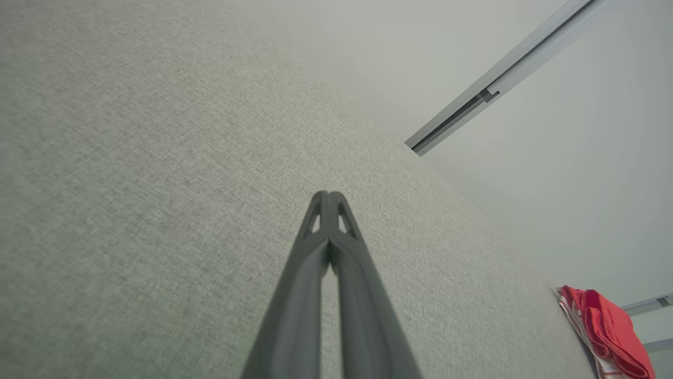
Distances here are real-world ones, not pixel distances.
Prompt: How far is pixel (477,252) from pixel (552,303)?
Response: My estimate is 21.7 centimeters.

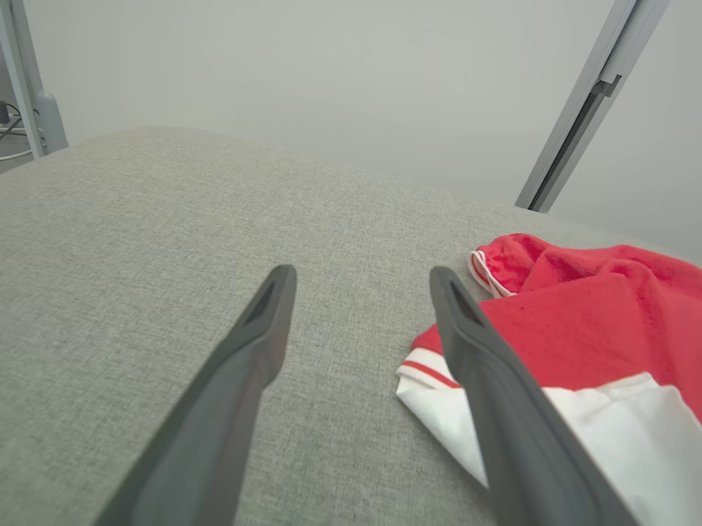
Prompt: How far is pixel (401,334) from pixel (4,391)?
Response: My estimate is 18.1 centimeters.

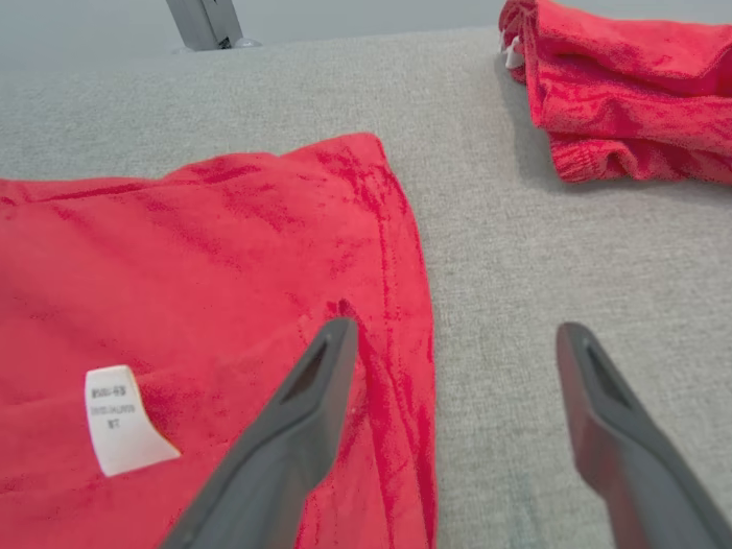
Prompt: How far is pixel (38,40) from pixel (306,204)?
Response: My estimate is 61.0 centimeters.

